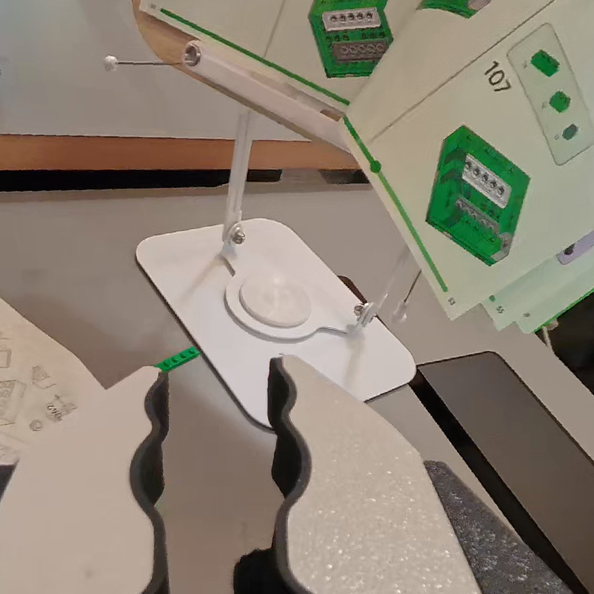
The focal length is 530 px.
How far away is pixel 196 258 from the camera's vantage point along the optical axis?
482 mm

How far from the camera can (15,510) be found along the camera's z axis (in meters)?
0.073

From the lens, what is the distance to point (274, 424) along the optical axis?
0.121 meters

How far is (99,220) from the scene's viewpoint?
0.485 m

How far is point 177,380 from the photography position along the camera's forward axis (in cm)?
37.3

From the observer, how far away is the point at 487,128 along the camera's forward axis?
0.266 metres

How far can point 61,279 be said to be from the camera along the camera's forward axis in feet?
1.361

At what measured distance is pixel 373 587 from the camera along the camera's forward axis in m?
0.067

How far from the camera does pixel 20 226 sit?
447mm
